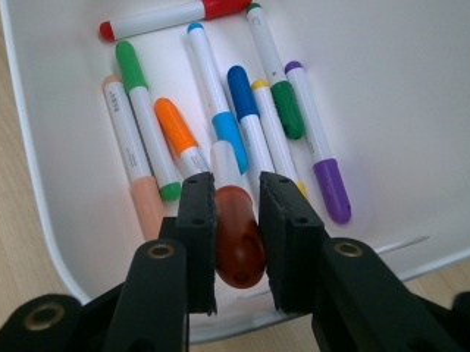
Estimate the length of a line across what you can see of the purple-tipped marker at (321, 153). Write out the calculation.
Actual size ≈ 13.4 cm
Opposite edges: (293, 62), (343, 224)
Size in the image = √((343 − 293)² + (224 − 62)²) = 170 px
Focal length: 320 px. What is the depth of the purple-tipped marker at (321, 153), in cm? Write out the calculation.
Depth = focal length × actual size / size in the image = 320 × 13.4 / 170 = 25.2 cm
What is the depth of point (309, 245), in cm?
7.0
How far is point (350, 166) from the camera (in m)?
0.23
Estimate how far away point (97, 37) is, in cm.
26.3
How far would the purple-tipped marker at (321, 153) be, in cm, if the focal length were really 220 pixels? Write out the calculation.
Depth = focal length × actual size / size in the image = 220 × 13.4 / 170 = 17.3 cm
